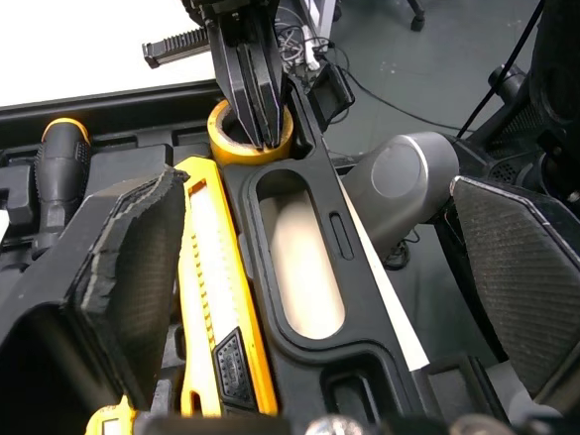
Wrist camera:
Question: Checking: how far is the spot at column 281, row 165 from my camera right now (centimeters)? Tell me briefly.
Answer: Estimated at 21.7 centimetres.

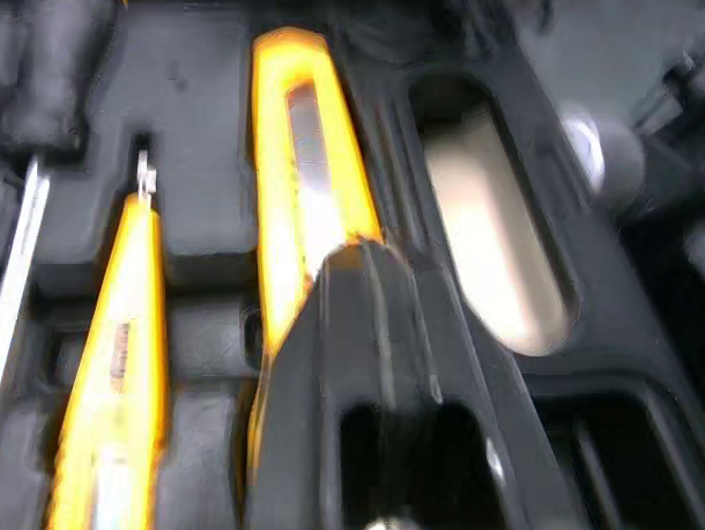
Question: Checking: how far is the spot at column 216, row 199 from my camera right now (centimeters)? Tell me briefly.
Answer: Estimated at 11.0 centimetres.

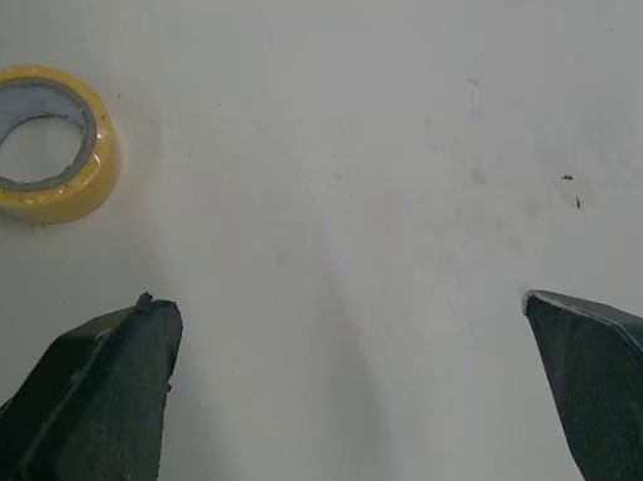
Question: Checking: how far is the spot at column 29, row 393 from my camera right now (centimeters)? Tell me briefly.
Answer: Estimated at 6.0 centimetres.

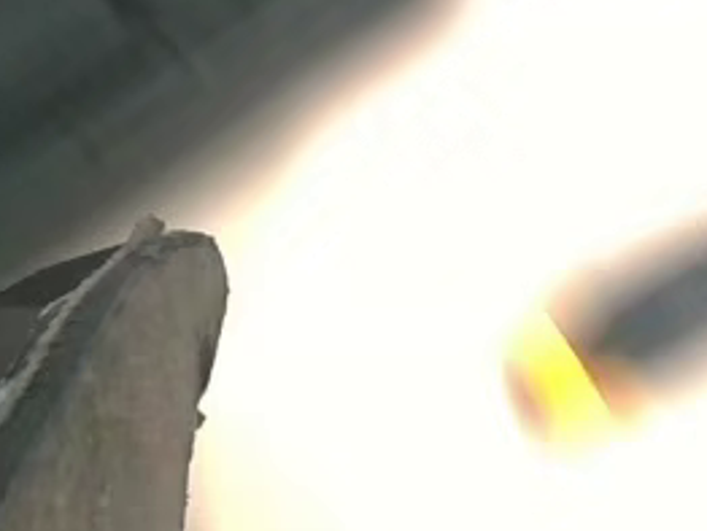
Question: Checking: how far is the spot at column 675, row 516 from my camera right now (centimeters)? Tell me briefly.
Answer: Estimated at 16.7 centimetres.

